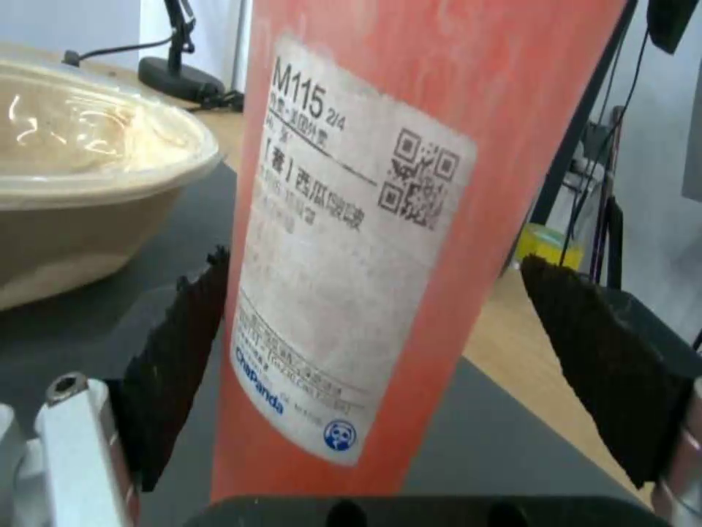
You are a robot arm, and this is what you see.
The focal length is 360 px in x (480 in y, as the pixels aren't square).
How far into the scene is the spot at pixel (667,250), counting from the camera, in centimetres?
About 200.3 centimetres
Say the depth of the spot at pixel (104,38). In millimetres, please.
About 934 millimetres
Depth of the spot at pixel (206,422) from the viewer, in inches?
About 7.2 inches
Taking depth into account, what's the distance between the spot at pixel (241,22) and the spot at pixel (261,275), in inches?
About 33.6 inches
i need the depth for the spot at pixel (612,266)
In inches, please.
About 68.2 inches
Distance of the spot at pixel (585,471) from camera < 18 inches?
Yes
